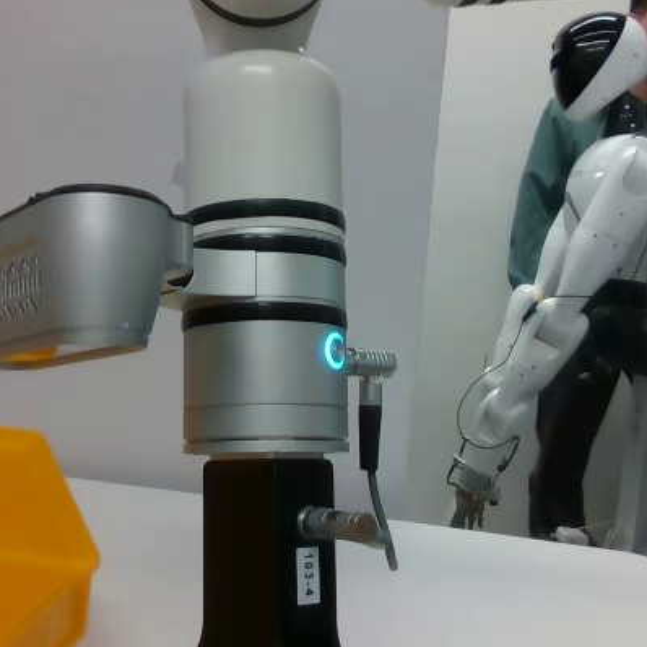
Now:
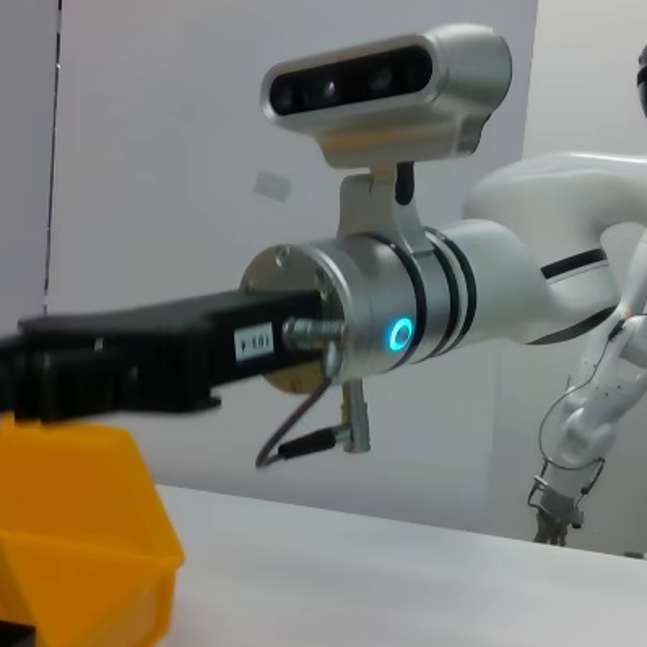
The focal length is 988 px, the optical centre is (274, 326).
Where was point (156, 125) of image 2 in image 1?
[70, 116]
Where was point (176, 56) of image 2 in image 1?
[89, 44]
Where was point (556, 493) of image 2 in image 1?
[474, 471]
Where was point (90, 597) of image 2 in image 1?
[4, 603]
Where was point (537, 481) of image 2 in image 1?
[455, 460]
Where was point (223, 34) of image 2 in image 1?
[137, 24]
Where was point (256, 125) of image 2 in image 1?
[172, 116]
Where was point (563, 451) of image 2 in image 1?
[480, 430]
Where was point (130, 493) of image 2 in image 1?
[44, 497]
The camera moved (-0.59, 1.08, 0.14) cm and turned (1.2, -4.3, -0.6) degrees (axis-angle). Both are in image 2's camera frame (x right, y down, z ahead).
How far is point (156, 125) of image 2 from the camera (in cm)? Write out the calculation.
Same point in image 1: (70, 116)
Lens distortion: small
With the camera's turn undone = (70, 116) rotated by (-1.2, 4.3, 0.6) degrees = (149, 138)
Shift in y = 138 - 125 = 13 px
Pixels from centre = 138 - 326 = -188 px
Depth = (focal length × move down - pixels from centre × move ahead) / shift = (988 × 1.08 - (-188) × 0.14) / 13 = (1067.04 - (-26.32)) / 13 = 1093.36 / 13 = 84.1 cm
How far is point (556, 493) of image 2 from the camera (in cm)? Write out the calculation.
Same point in image 1: (474, 471)
Lens distortion: small
With the camera's turn undone = (474, 471) rotated by (-1.2, 4.3, 0.6) degrees = (552, 498)
Shift in y = 498 - 493 = 5 px, too small to triangulate
Depth by eye ≈ 193.2 cm
